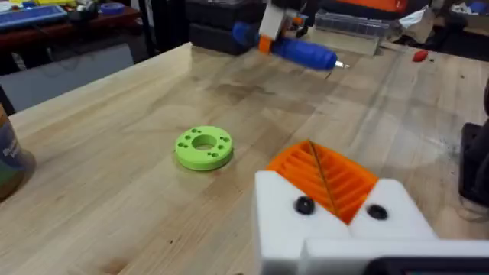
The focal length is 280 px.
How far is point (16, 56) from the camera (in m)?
1.205
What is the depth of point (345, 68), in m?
0.695
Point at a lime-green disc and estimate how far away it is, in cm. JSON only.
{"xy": [204, 143], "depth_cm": 44.7}
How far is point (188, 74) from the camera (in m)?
0.655
